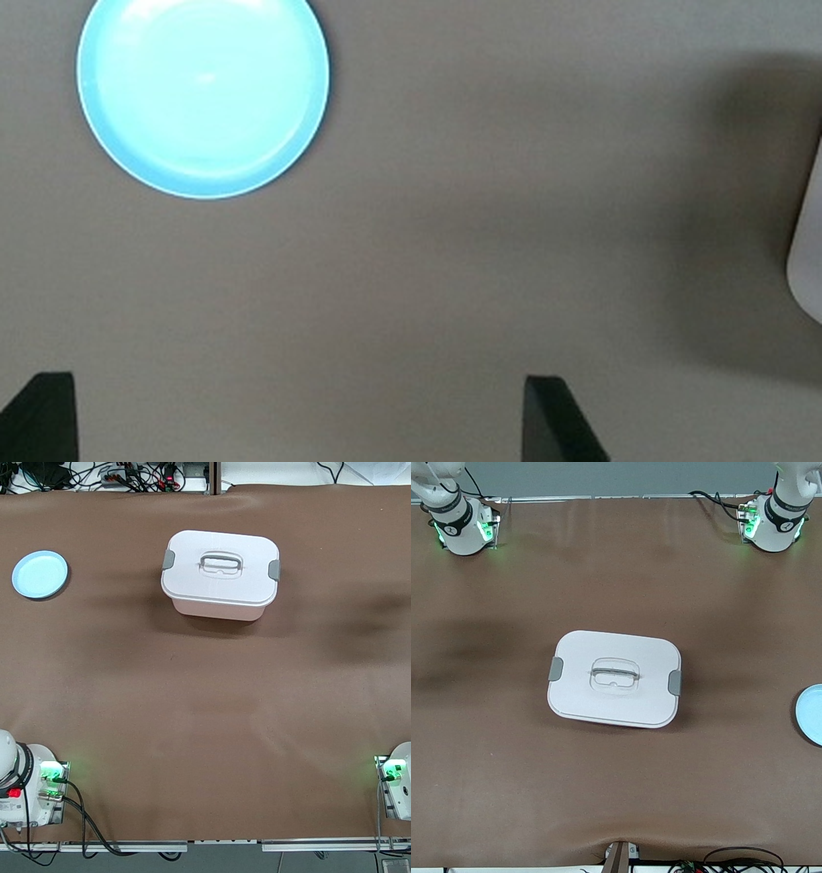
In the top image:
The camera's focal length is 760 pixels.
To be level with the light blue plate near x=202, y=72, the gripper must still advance 41.1 cm.
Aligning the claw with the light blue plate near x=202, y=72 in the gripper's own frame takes 9.8 cm to the left and 7.2 cm up.
